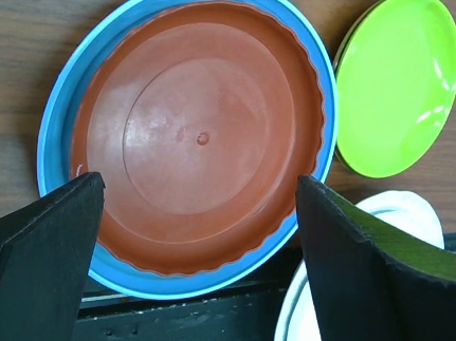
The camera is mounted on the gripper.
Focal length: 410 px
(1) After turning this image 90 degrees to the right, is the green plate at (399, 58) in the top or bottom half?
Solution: bottom
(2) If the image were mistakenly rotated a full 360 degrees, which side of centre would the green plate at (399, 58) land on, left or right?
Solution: right
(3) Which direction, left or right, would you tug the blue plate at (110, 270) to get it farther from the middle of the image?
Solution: left
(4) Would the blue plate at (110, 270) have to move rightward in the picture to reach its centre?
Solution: yes
